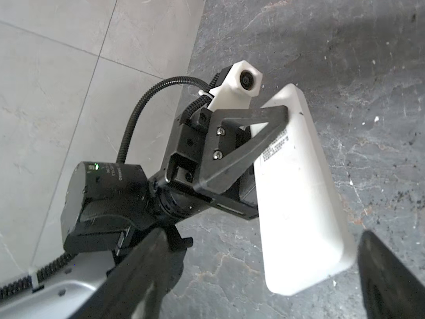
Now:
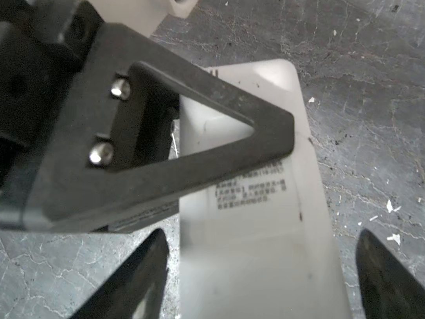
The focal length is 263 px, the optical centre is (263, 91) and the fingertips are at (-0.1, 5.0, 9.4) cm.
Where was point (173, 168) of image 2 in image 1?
[240, 150]
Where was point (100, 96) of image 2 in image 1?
[213, 136]
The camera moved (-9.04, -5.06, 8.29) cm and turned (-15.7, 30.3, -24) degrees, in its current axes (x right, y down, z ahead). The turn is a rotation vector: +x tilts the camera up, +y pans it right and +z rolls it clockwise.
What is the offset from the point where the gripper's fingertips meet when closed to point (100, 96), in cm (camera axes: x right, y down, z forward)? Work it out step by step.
Same point in image 1: (213, 136)
Lens distortion: small, but non-square pixels can throw off triangulation
Depth ≈ 8.7 cm
Right of the camera = (x − centre x) × depth / focal length = (100 − 263) × 8.7 / 263 = -5.4 cm
Down from the camera = (y − centre y) × depth / focal length = (96 − 91) × 8.7 / 263 = 0.2 cm
Offset = (right, down, depth) − fingertips = (-5.4, 0.2, 8.7) − (-0.1, 5.0, 9.4) = (-5.3, -4.8, -0.7) cm
Between the fingers? no
